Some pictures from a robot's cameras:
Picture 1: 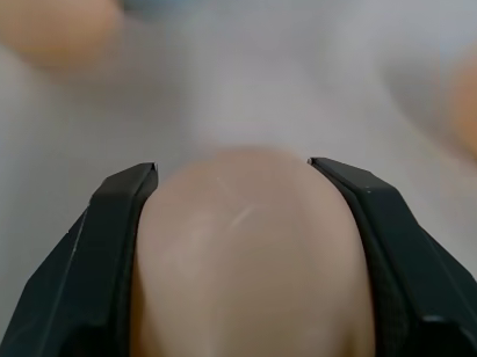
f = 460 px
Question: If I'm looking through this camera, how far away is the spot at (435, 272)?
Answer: ~6.3 cm

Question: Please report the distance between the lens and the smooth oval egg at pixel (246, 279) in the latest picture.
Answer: ~6.2 cm

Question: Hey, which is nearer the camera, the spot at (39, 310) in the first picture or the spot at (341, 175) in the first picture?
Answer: The spot at (39, 310) in the first picture

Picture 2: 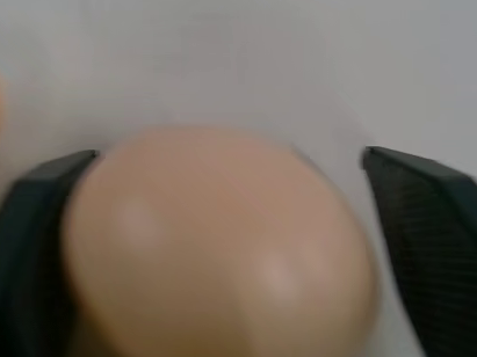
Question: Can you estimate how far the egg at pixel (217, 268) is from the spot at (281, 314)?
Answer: ~1.0 cm

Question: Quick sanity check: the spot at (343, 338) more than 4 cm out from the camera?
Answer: Yes

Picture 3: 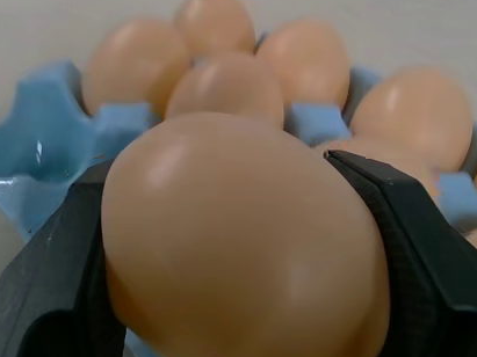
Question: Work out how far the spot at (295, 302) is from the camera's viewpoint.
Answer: ~6.3 cm

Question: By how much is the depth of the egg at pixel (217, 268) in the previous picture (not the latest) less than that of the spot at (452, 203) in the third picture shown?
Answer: 9.2 cm

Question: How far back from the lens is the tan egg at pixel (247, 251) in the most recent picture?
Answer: ~6.4 cm

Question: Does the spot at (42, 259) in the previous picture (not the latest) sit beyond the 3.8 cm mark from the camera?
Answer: Yes

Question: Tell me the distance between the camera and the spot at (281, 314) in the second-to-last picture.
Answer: ~6.4 cm

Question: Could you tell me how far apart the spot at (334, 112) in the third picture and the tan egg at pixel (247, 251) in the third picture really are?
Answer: ~12.1 cm

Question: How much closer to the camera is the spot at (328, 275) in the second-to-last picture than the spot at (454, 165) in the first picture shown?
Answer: 8.8 cm

